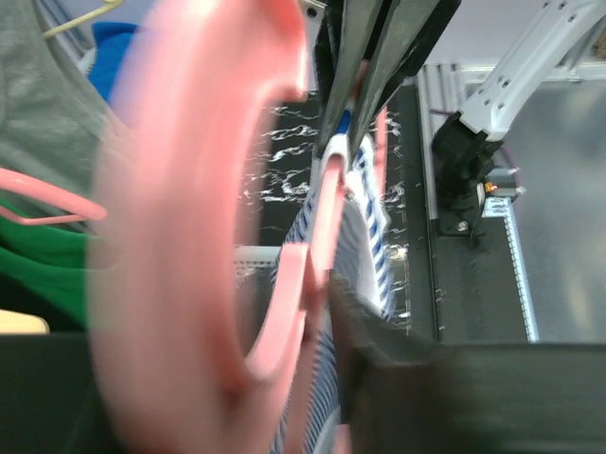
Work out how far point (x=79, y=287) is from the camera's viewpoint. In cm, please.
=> 30.9 cm
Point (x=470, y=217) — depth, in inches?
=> 23.4 in
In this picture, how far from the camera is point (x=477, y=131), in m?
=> 0.495 m
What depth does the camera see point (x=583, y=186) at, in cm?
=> 61.4 cm
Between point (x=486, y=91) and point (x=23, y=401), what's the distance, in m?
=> 0.555 m
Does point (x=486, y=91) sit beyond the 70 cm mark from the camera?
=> No
